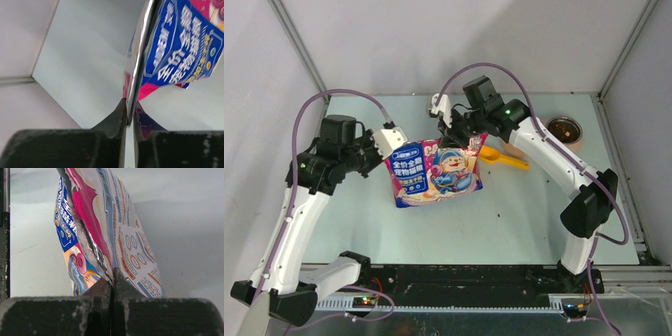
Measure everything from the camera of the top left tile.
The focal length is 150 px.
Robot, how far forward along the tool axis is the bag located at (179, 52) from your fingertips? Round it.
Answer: 4 cm
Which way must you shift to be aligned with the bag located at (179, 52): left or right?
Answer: right
